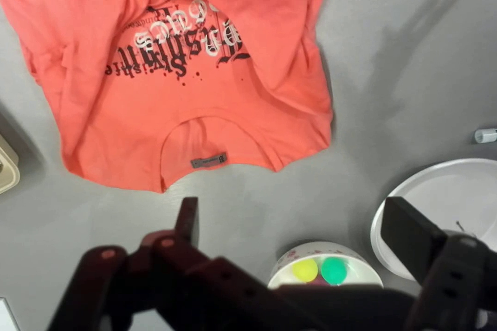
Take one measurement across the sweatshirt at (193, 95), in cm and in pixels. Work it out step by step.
Real span ≈ 37.5 cm
Edges: (44, 95), (329, 95)
Apparent span = 329 - 44 = 285 px
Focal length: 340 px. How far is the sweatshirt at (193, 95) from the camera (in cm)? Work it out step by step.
Depth = focal length * real span / apparent span = 340 * 37.5 / 285 = 44.7 cm
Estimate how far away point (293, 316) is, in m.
0.075
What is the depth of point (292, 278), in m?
0.552
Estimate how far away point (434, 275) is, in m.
0.091
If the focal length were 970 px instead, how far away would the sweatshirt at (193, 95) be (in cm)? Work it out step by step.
Depth = focal length * real span / apparent span = 970 * 37.5 / 285 = 127.6 cm
